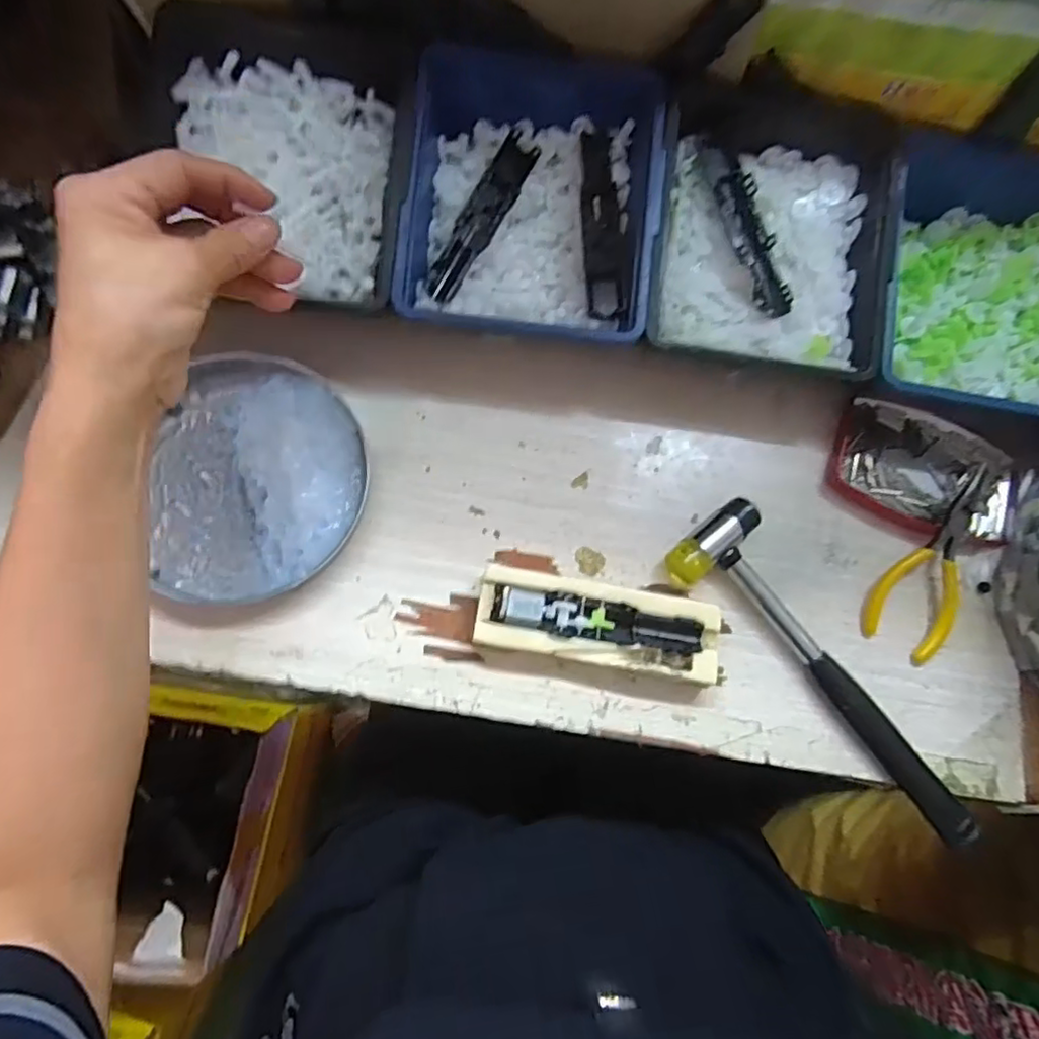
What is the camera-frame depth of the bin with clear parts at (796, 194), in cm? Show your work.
Edges: (796, 90), (751, 358)
Actual span across the view ≈ 17.0 cm
Span in pixels = √((796 − 751)² + (358 − 90)²) = 272 px
Focal length ≈ 640 px
Depth = focal length × actual span / span in pixels = 640 × 17.0 / 272 = 40.0 cm
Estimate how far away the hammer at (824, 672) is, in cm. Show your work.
Edges: (716, 509), (953, 847)
Actual span across the view ≈ 24.0 cm
Span in pixels = √((953 − 716)² + (847 − 509)²) = 413 px
Depth = focal length × actual span / span in pixels = 640 × 24.0 / 413 = 37.2 cm
